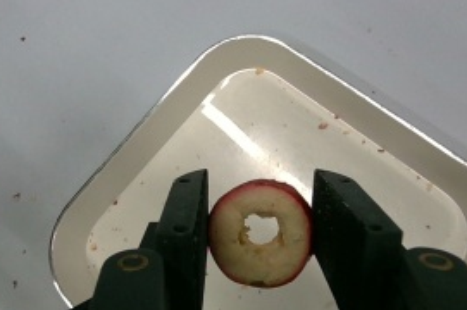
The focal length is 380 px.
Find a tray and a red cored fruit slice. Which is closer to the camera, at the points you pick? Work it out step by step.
Tray: pixel (257, 117), depth ≈ 18.0 cm
Red cored fruit slice: pixel (261, 266), depth ≈ 8.1 cm
Depths: 8.1 < 18.0
Closer: red cored fruit slice
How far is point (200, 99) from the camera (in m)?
0.189
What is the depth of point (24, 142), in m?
0.213
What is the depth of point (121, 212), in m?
0.185
